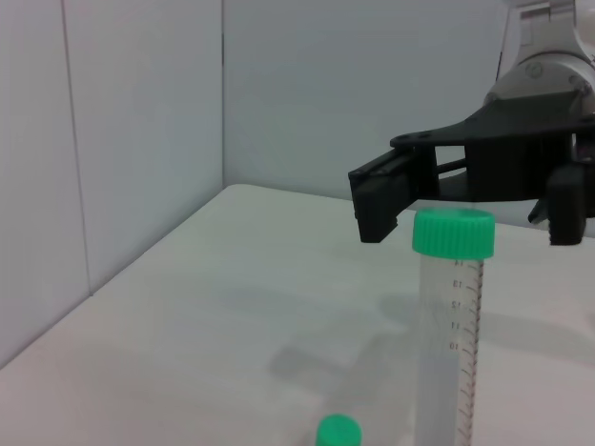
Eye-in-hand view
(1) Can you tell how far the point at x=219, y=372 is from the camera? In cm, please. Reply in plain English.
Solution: The camera sees the point at x=219, y=372 at a depth of 49cm.
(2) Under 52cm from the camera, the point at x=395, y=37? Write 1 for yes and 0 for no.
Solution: 0
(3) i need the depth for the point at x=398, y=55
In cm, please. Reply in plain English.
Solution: From the viewpoint of this photo, the point at x=398, y=55 is 80cm away.
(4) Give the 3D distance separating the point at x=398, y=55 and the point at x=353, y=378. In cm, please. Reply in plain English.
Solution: The segment joining the point at x=398, y=55 and the point at x=353, y=378 has a length of 48cm.
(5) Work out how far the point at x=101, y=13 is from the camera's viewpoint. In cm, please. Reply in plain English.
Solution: In camera coordinates, the point at x=101, y=13 has a depth of 54cm.
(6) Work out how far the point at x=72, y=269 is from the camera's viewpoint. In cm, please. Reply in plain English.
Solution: The point at x=72, y=269 sits 55cm from the camera.
